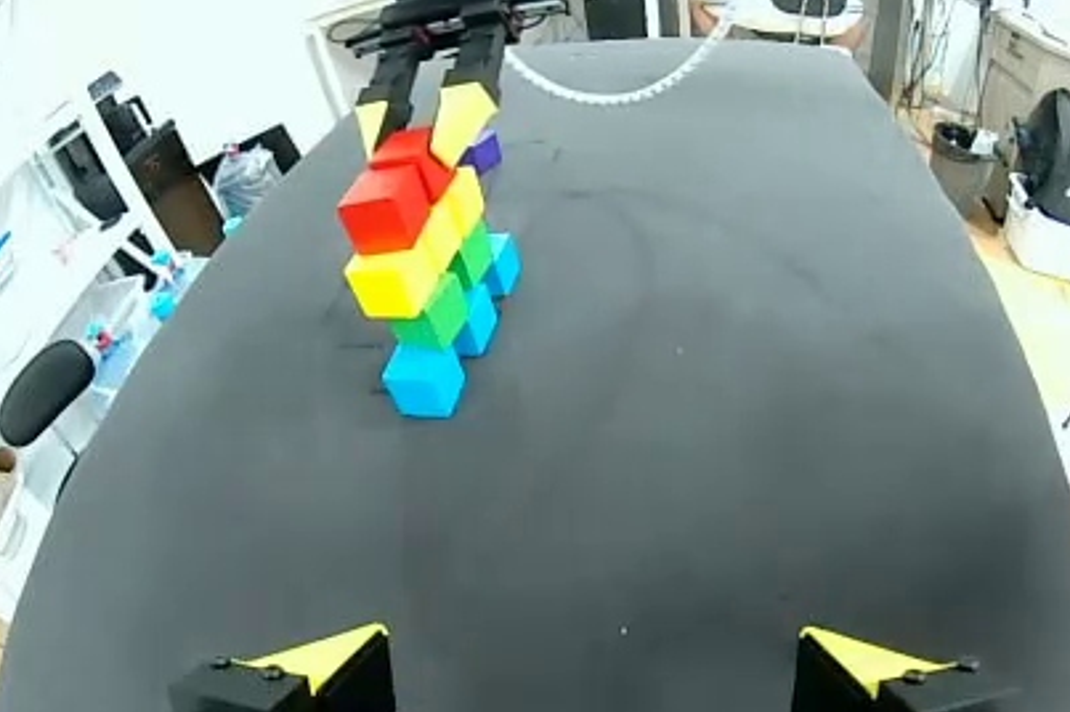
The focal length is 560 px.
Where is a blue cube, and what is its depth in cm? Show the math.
Position in the image: (420, 378)
Opposite edges: (383, 381), (463, 381)
Apparent size = 463 - 383 = 80 px
Real size ≈ 4.2 cm
Depth = focal length * real size / apparent size = 560 * 4.2 / 80 = 29.4 cm
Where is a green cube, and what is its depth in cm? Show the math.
Position in the image: (439, 325)
Opposite edges: (409, 344), (462, 296)
Apparent size = sqrt((462 - 409)^2 + (344 - 296)^2) = 72 px
Real size ≈ 3.7 cm
Depth = focal length * real size / apparent size = 560 * 3.7 / 72 = 28.8 cm
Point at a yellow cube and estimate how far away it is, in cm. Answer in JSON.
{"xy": [463, 195], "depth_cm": 27.4}
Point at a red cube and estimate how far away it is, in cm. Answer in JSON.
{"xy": [386, 208], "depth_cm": 21.8}
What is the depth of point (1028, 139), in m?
1.191
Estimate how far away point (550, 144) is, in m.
0.470
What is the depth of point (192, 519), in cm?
27.2
